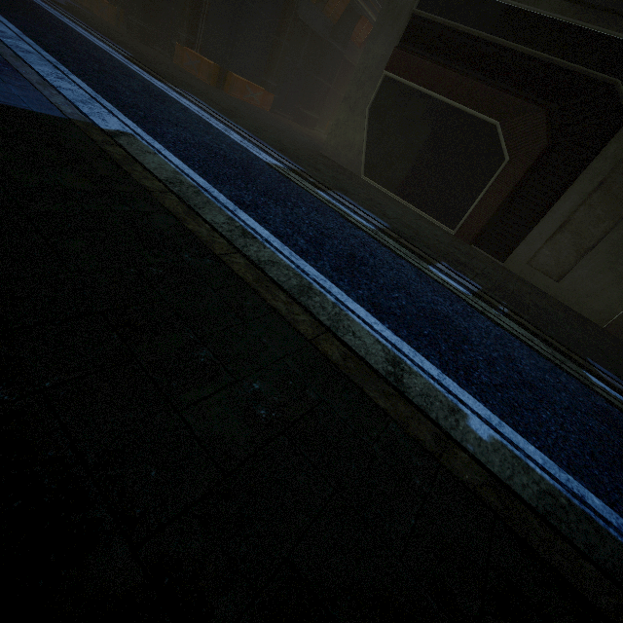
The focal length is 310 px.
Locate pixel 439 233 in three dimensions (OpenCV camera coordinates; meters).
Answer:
(3.93, -2.40, 9.55)

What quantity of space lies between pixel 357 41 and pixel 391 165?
12513 millimetres

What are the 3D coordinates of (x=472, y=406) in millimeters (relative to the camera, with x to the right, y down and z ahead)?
(1475, 869, 2852)

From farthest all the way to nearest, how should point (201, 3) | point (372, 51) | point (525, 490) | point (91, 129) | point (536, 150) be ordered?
point (201, 3) > point (372, 51) > point (536, 150) > point (91, 129) > point (525, 490)

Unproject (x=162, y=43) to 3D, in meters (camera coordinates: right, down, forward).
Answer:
(-7.90, -14.18, 16.47)

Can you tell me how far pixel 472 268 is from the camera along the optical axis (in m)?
7.54

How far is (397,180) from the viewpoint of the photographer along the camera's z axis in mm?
11258

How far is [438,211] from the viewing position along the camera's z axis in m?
10.7

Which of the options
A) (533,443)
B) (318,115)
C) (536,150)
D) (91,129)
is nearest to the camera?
(533,443)

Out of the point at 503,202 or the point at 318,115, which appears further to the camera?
the point at 318,115

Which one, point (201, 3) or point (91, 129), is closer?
point (91, 129)

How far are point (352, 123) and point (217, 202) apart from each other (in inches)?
390

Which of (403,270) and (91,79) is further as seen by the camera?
(91,79)

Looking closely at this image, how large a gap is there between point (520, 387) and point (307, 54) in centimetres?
2017

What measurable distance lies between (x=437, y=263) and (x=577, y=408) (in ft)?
11.6

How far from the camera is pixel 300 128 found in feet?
57.8

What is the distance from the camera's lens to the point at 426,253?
21.9 feet

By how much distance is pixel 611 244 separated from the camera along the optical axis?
330 inches

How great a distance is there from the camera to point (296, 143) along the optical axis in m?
11.6

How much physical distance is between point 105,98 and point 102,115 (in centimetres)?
120

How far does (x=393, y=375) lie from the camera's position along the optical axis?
8.99 feet

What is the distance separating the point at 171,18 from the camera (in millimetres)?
15555

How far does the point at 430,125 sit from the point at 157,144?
907 centimetres
